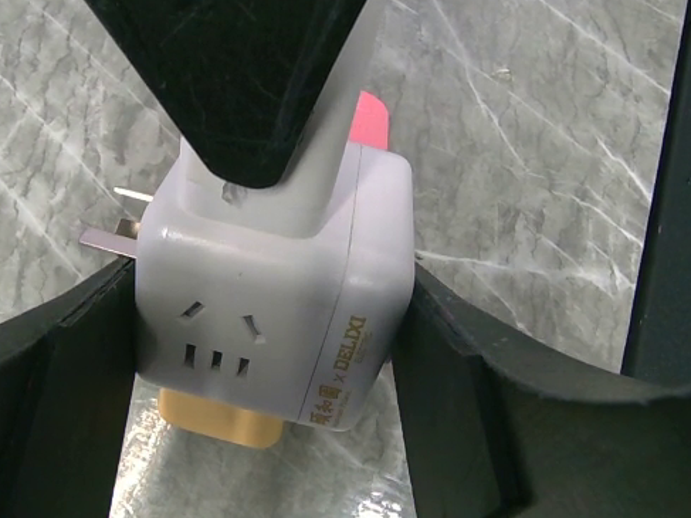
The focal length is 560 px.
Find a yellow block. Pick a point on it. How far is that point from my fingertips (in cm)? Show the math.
Where the fingertips would meet: at (269, 264), depth ≈ 14.9 cm
Yellow block: at (200, 415), depth ≈ 15.4 cm
Forward = object depth − fingertip depth = 15.4 − 14.9 = 0.5 cm
Right of the fingertips ≈ -1.9 cm
Down from the fingertips ≈ 4.3 cm
Total distance = √(forward² + right² + down²) = √(0.5² + (-1.9)² + 4.3²) = 4.7 cm
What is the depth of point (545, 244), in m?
0.221
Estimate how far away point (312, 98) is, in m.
0.085
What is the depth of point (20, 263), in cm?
21.3
